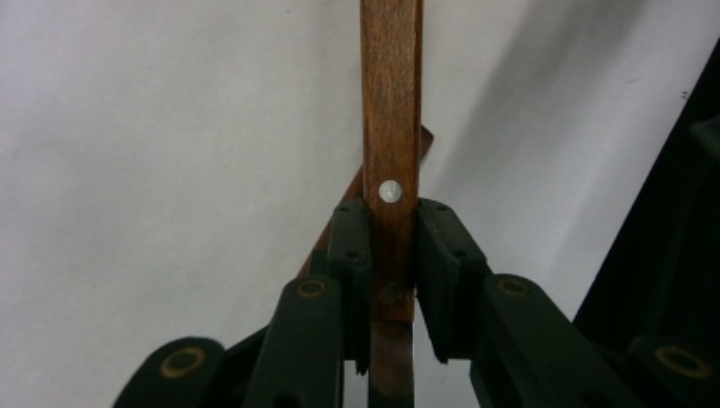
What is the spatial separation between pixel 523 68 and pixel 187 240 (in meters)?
0.130

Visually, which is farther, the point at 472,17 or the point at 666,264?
the point at 666,264

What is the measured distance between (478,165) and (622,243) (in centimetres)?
11.1

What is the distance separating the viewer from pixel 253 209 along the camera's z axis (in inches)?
4.78

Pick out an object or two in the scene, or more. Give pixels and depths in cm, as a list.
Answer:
- white tabletop (153,153): 11.7 cm

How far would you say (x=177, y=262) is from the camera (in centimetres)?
11.9

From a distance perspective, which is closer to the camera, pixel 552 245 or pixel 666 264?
pixel 552 245

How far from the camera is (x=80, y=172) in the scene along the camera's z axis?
0.114m

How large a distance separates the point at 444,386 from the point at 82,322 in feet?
0.402

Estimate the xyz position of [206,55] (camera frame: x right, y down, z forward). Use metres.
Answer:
(-0.049, -0.048, 0.118)

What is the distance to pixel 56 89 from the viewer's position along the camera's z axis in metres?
0.113

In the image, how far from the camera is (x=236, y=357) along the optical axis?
62 millimetres

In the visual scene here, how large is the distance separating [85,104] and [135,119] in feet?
0.049

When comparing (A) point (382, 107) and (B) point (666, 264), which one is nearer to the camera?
(A) point (382, 107)

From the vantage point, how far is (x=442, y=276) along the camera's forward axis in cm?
7.2

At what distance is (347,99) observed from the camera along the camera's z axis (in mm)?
124

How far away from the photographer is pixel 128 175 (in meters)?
0.116

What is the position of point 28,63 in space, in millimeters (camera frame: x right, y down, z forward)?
(-101, -43, 111)
